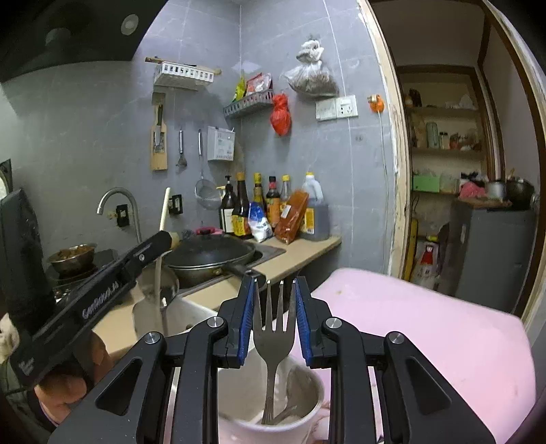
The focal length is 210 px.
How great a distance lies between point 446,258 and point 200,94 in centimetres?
179.9

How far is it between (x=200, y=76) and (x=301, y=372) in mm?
970

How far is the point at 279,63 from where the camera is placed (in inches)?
30.48

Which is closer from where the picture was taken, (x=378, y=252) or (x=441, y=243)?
(x=378, y=252)

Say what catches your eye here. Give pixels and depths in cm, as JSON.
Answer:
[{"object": "fork", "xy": [274, 336], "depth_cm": 9.5}]

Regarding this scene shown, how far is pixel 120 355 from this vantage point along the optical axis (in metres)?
0.225

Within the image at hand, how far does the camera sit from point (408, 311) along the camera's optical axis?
0.287 metres

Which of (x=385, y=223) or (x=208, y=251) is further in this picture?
(x=385, y=223)

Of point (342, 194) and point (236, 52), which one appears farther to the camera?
point (236, 52)

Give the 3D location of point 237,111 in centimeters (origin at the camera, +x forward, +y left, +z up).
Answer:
(87.6, 15.8, 55.0)

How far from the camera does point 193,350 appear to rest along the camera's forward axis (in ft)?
0.198

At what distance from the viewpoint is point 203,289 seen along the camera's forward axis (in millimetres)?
448

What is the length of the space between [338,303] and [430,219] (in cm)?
172.6

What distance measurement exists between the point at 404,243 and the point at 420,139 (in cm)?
138.3

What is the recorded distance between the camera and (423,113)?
130.6cm

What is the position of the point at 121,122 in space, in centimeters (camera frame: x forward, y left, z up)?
(58.2, 57.4, 40.7)

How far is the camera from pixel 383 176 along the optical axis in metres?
0.636

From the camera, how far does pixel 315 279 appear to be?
35.31 inches
